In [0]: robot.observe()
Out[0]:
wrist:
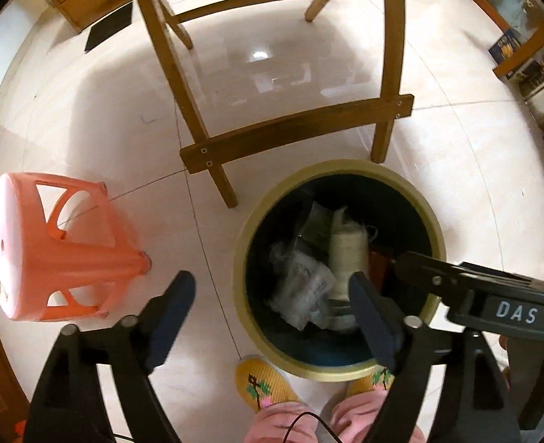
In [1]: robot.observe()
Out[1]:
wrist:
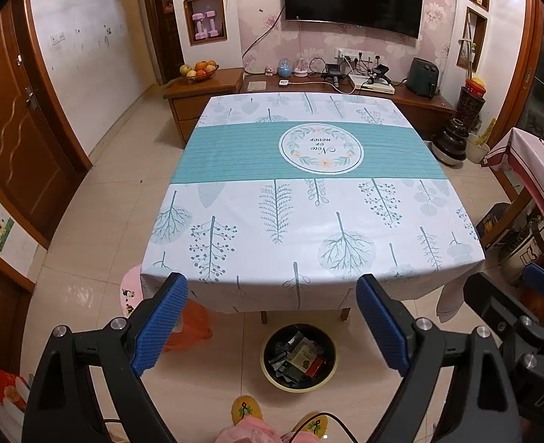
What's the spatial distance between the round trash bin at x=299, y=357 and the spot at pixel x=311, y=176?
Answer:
60.2 cm
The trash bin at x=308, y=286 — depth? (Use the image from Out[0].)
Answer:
32.7 cm
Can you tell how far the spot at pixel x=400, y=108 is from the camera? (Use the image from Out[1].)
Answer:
141.4 cm
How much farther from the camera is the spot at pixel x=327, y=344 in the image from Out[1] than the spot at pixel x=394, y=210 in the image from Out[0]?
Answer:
41.1 cm
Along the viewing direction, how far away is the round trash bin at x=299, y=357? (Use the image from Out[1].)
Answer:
70.1 cm
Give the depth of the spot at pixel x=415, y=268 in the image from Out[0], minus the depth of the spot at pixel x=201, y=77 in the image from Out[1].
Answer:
-115.9 cm
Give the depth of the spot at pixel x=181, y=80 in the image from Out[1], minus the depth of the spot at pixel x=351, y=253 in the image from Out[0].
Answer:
103.2 cm
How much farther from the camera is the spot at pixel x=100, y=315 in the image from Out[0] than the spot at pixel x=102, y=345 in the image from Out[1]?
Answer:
42.9 cm
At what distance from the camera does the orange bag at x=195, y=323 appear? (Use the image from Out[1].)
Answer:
82.0 cm
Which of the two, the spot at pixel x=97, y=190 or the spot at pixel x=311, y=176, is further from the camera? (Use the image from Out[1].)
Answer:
the spot at pixel x=97, y=190
